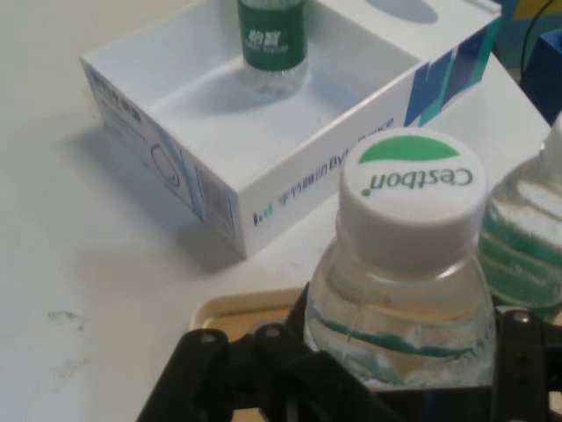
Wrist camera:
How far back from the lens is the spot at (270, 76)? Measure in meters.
about 0.488 meters
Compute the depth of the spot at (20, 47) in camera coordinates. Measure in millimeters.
about 568 millimeters
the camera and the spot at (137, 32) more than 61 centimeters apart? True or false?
false
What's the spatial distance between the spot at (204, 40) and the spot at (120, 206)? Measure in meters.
about 0.184 meters
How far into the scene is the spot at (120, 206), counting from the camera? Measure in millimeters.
about 434 millimeters
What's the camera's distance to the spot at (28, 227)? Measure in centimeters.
about 42.3 centimeters
